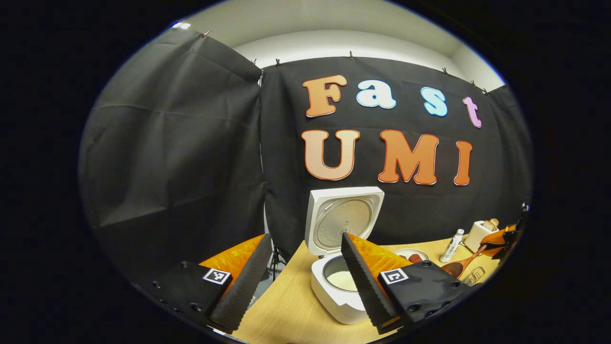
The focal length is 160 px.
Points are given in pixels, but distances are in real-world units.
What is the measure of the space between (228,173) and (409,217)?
1000 mm

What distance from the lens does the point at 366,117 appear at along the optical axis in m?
0.737

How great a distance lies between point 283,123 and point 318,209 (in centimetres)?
76.0

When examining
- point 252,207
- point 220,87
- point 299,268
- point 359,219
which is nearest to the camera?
point 359,219

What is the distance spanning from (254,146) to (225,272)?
2.958ft

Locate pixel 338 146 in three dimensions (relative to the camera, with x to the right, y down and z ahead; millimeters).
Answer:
(172, -161, 797)

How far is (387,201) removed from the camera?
2.357 feet

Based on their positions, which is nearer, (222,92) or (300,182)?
(222,92)

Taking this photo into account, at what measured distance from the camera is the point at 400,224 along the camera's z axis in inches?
27.28

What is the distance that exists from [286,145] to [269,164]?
165 mm

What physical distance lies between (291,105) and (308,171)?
491 mm

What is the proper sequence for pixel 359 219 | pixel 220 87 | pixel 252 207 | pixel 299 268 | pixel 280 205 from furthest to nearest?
pixel 280 205 > pixel 252 207 > pixel 220 87 > pixel 299 268 > pixel 359 219

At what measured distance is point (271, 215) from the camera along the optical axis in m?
0.963

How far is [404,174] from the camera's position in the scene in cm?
68.3

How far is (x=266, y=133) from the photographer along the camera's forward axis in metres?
0.925

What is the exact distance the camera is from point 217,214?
23.83 inches

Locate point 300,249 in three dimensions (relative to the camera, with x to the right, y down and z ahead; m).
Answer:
(-0.030, 0.419, 0.653)

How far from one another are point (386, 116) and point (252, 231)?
1.089 meters

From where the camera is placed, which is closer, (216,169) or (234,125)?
(216,169)

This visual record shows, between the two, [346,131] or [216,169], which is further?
[346,131]

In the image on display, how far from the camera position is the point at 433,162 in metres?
0.617

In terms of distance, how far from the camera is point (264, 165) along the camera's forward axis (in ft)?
3.085

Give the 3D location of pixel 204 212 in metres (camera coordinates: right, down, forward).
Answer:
(-0.443, 0.194, 0.530)
